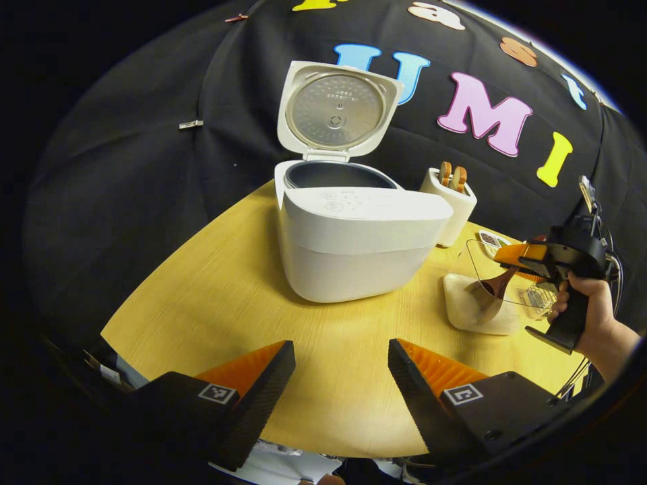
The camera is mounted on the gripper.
<question>hey which is further back, point (164, 275) or point (273, 338)</question>
<answer>Point (164, 275) is further away.</answer>
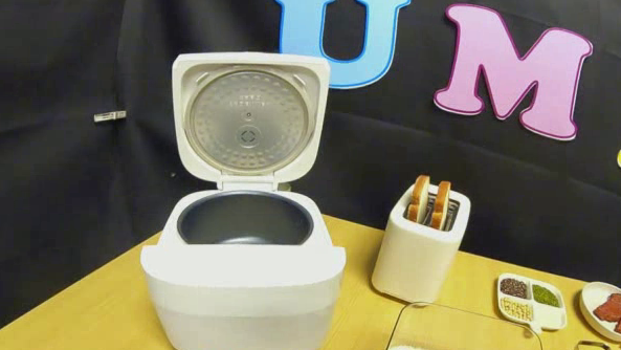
<question>hey which is further back, point (362, 111) or point (356, 303)</question>
<answer>Point (362, 111) is further away.</answer>
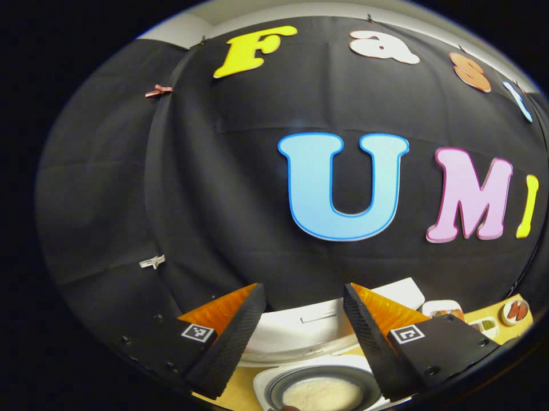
<question>hey which is further back, point (326, 192) or point (226, 287)</question>
<answer>Point (226, 287) is further away.</answer>
